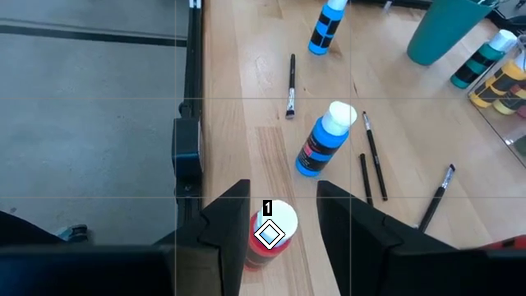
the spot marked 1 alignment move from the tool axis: left by 0.6 centimetres, down by 5.8 centimetres
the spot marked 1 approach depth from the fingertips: 4.5 centimetres
